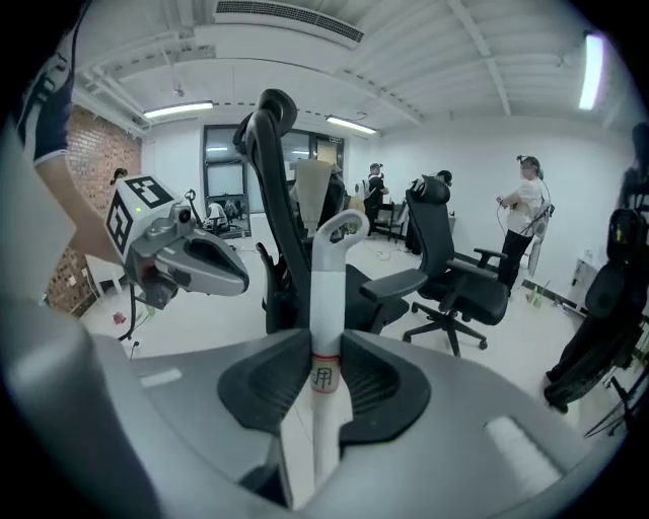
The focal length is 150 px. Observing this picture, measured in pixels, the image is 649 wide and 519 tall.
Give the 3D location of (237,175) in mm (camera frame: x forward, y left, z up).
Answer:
(2895, 1985, 1792)

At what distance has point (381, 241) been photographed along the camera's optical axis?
3.329 metres

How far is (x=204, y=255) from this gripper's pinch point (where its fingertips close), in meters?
0.183

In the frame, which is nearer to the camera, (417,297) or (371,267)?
(417,297)

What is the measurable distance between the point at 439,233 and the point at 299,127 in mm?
3928

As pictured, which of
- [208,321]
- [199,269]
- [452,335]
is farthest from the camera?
[208,321]

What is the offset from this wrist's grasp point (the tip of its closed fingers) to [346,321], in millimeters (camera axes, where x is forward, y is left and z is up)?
(373, -70, -163)

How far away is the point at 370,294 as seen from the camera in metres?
0.370

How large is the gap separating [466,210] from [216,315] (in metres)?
3.841

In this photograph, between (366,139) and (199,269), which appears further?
(366,139)

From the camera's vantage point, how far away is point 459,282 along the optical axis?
556mm

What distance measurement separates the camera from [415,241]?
249.3 cm

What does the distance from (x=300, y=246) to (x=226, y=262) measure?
0.163 m

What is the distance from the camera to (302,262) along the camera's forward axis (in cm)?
33.5

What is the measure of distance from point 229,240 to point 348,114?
386.3 cm

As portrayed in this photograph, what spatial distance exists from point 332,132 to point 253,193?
100.60 inches

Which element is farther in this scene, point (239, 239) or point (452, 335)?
point (239, 239)

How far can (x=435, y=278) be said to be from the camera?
33.87 inches

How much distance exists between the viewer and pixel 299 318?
38.7 cm

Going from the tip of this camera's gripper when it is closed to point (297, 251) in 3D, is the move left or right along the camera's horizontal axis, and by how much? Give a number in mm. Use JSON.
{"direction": "left", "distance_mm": 56}

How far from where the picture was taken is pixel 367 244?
306.2 cm

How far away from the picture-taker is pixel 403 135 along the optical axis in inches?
111.24

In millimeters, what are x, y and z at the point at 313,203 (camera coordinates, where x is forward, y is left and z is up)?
(1051, 94, 378)

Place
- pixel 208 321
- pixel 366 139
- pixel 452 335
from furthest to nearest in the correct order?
pixel 366 139 > pixel 208 321 > pixel 452 335

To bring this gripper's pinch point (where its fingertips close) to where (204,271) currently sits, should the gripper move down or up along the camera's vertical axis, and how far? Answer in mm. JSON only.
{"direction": "up", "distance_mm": 37}

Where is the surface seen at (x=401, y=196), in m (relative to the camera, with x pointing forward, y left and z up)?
(3.322, -1.769, 1.443)

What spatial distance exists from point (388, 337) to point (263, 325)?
2.918ft
